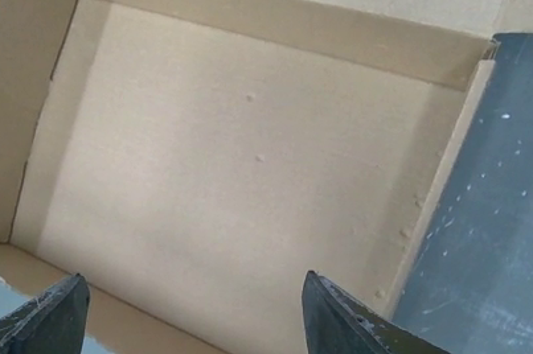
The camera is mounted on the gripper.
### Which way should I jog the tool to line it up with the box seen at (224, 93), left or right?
right

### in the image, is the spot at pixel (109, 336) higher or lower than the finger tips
lower

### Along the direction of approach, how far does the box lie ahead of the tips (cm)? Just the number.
17.0

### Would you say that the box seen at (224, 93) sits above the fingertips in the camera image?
yes

